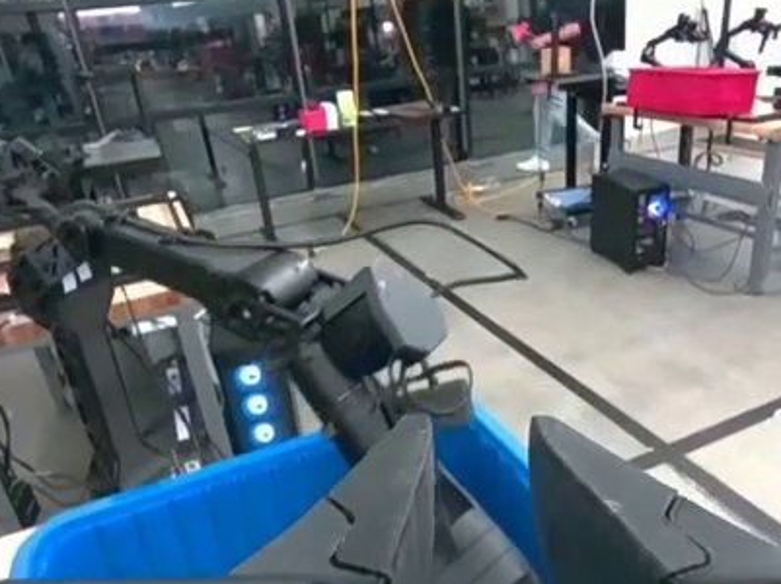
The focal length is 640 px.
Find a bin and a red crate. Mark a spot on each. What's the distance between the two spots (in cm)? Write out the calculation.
Bin: at (180, 528), depth ≈ 60.7 cm
Red crate: at (707, 92), depth ≈ 314.6 cm
Offset across the image ≈ 212.2 cm
Depth offset = 314.6 − 60.7 = 253.9 cm
Straight-line distance = √(offset across the image² + depth offset²) = √(212.2² + 253.9²) = 330.9 cm
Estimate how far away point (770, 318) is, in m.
2.992
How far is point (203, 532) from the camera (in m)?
0.618
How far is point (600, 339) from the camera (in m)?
2.977
